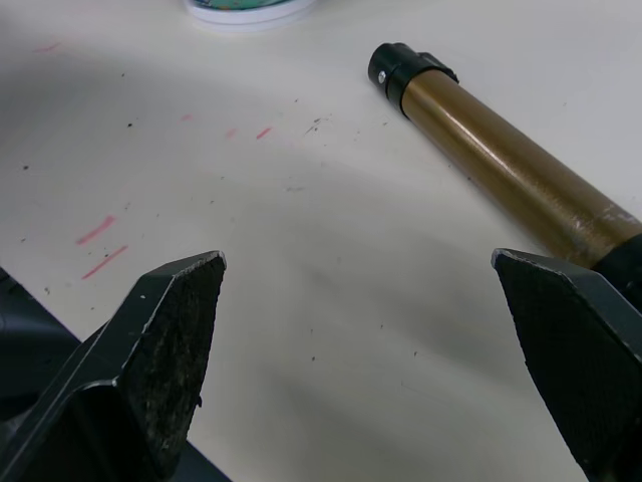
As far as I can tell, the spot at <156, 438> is 0.063 meters from the camera.
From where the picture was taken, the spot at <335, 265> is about 0.156 meters away.
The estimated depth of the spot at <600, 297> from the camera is 0.068 meters.
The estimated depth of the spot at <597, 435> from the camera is 0.064 meters.
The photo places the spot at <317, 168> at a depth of 0.193 meters.
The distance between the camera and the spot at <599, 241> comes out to 0.131 meters.
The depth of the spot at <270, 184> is 0.190 meters.
